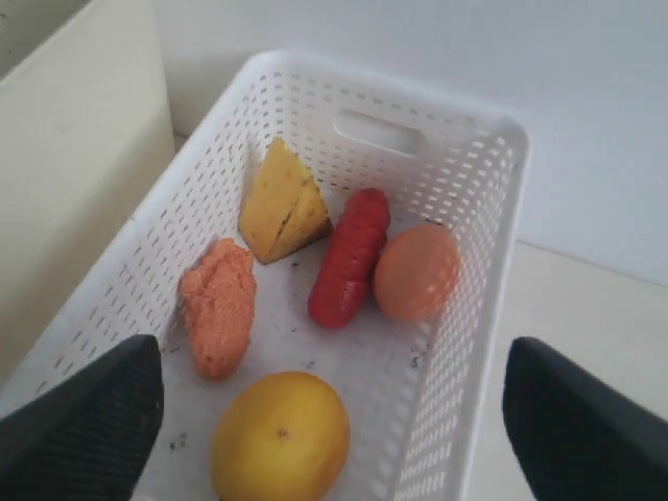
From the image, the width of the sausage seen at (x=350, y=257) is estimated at 0.026m.
